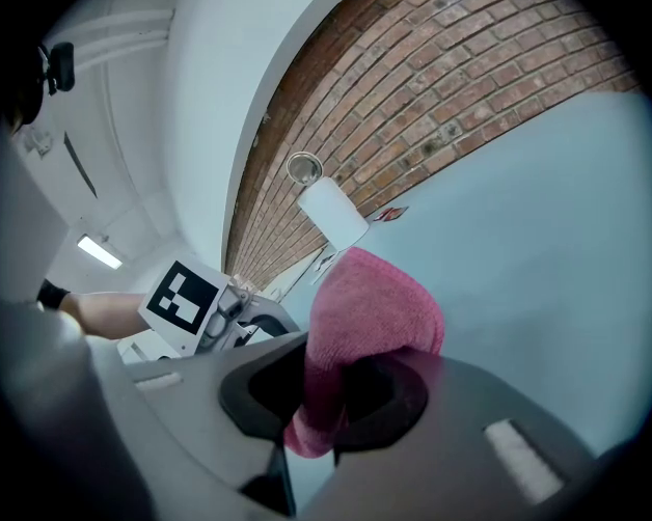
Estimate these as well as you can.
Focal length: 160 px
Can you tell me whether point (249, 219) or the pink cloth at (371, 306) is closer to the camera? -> the pink cloth at (371, 306)
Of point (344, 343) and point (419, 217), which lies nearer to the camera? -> point (344, 343)
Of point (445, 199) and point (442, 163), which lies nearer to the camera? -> point (445, 199)
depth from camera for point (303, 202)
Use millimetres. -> 460 millimeters
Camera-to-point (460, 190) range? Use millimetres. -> 235 millimeters
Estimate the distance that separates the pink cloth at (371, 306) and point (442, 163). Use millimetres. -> 567 millimeters
